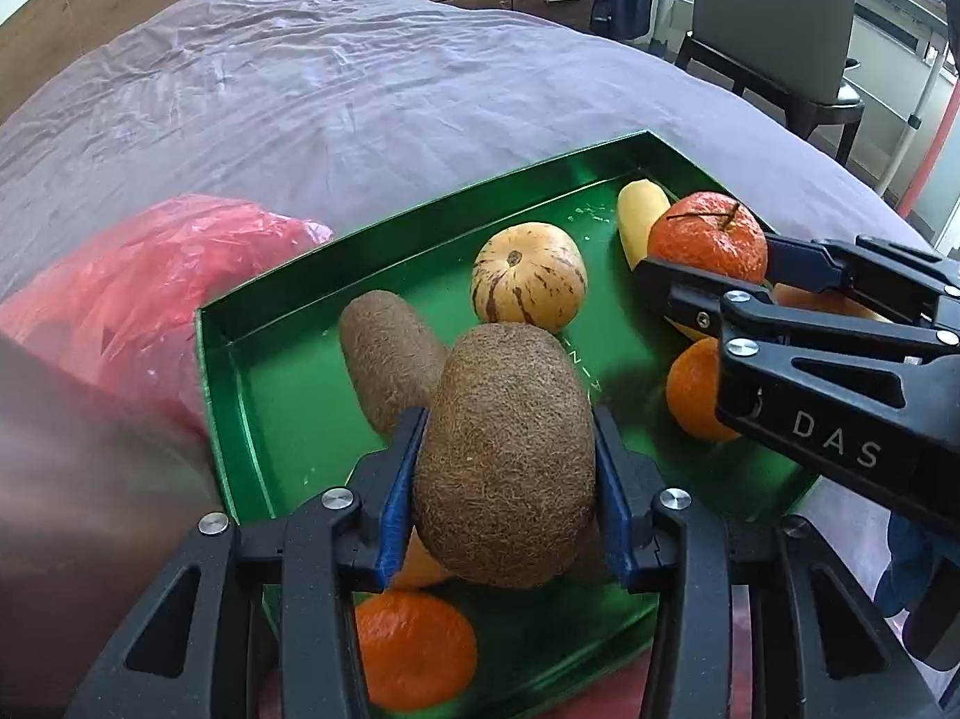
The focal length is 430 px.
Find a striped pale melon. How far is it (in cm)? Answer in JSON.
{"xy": [529, 274], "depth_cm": 17.4}
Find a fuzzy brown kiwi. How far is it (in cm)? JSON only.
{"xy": [508, 458], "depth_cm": 8.3}
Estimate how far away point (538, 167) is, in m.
0.24
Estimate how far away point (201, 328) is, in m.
0.17
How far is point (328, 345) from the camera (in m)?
0.20
